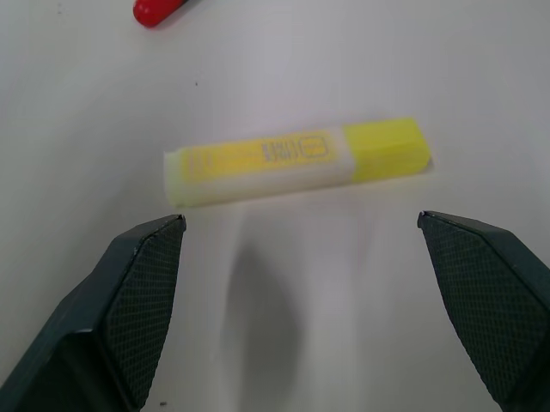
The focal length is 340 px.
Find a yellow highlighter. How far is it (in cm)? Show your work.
Location: (354, 154)
Edge pixels: (165, 180), (425, 143)
Size in the image = √((425 − 165)² + (180 − 143)²) = 263 px
Physical size ≈ 10.3 cm
Distance = focal length × physical size ÷ size in the image = 340 × 10.3 ÷ 263 = 13.3 cm
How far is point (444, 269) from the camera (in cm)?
8.7
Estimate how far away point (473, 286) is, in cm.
7.5
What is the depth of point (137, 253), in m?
0.07
